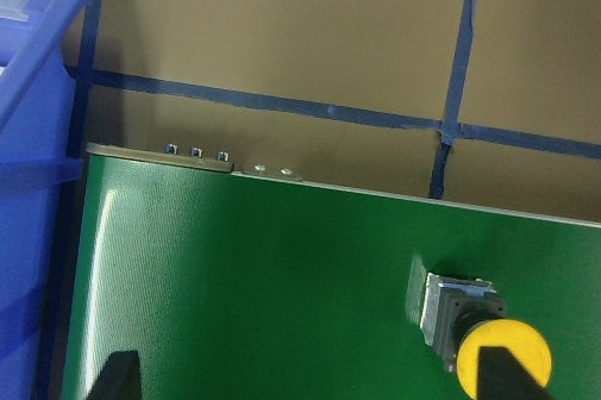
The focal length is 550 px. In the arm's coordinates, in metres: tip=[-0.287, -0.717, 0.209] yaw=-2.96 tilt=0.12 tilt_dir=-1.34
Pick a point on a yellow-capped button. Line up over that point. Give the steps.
Yellow-capped button: pixel (519, 336)
Spot straight below the gripper: (288, 272)
Error right in the image ≈ 0.098 m
Error up in the image ≈ -0.018 m
Image right, in the arm's axes = (cos(yaw), sin(yaw)) = (cos(-2.96), sin(-2.96)) = (-0.984, -0.181)
Image up, in the arm's axes = (-sin(yaw), cos(yaw)) = (0.181, -0.984)
Move = error right · image right + error up · image up = 0.098 · (-0.984, -0.181) + (-0.018) · (0.181, -0.984) = (-0.100, 0.000) m
Target = tip + move = (-0.287, -0.717) + (-0.100, 0.000) = (-0.387, -0.717) m
Length of the move = √((-0.100)² + 0.000²) = 0.100 m
Lined up before the move (within 0.02 m)? 0.100 ≥ 0.02, so no
